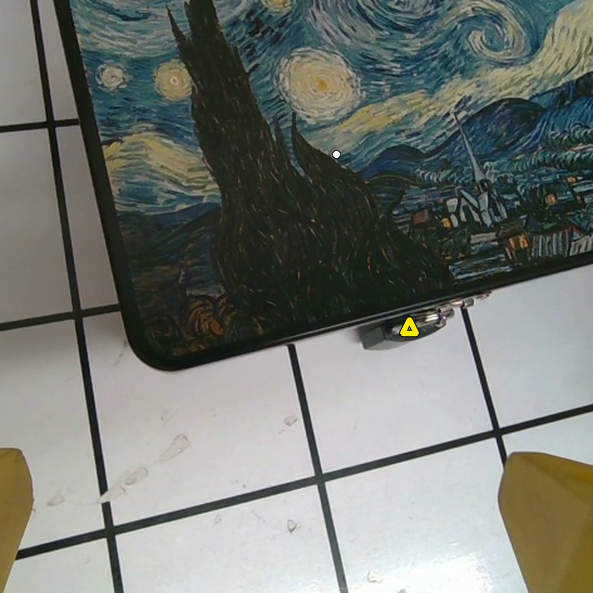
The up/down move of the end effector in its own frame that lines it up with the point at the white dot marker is 1.5 inches up.
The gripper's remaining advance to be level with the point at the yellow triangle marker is 4.5 inches.
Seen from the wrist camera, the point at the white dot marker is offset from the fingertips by 1.0 inches to the right.
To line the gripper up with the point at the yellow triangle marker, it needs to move 2.4 inches to the right.
